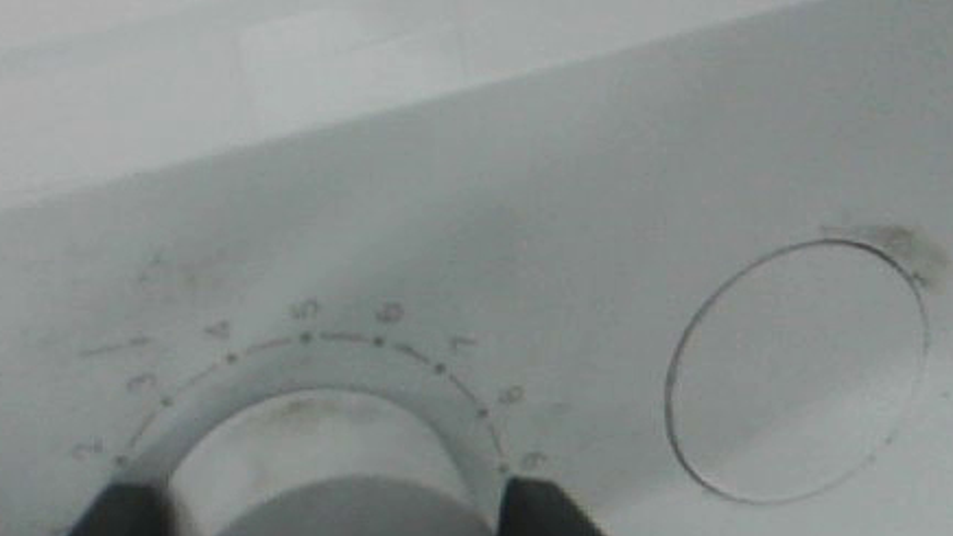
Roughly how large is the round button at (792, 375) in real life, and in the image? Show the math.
Physical size ≈ 3.6 cm
Opposite edges: (693, 475), (899, 270)
Size in pixels = √((899 - 693)² + (475 - 270)²) = 291 px
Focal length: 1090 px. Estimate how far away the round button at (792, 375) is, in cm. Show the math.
Depth = focal length × physical size / size in pixels = 1090 × 3.6 / 291 = 13.5 cm
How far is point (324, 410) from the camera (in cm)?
11.8
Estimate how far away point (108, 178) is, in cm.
11.4
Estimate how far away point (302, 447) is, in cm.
11.1
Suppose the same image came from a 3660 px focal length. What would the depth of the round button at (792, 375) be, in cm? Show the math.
Depth = focal length × physical size / size in pixels = 3660 × 3.6 / 291 = 45.3 cm
